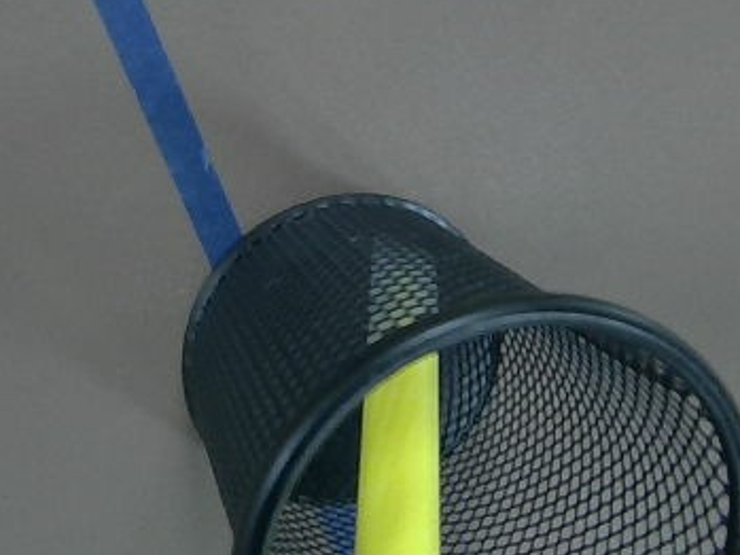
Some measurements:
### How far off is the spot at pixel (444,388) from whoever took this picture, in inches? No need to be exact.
10 in

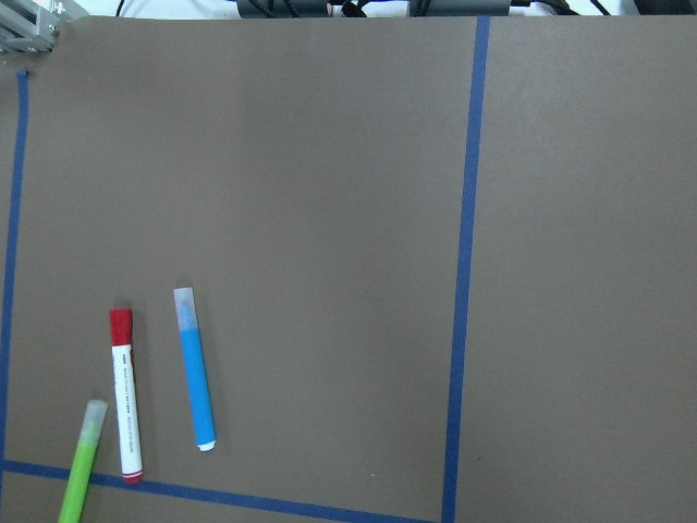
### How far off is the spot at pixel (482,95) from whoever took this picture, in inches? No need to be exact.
16 in

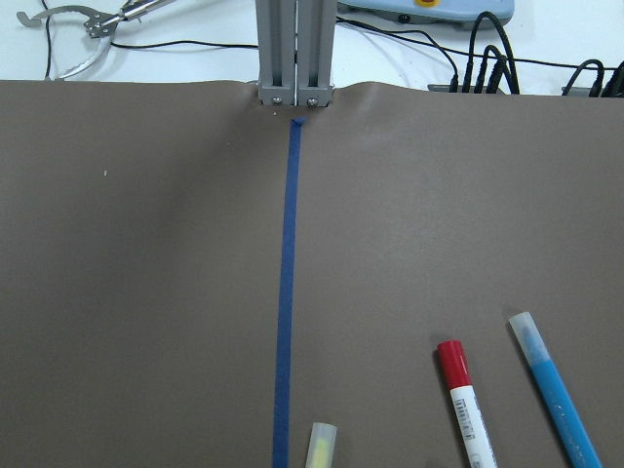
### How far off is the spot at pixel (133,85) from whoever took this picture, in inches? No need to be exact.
17 in

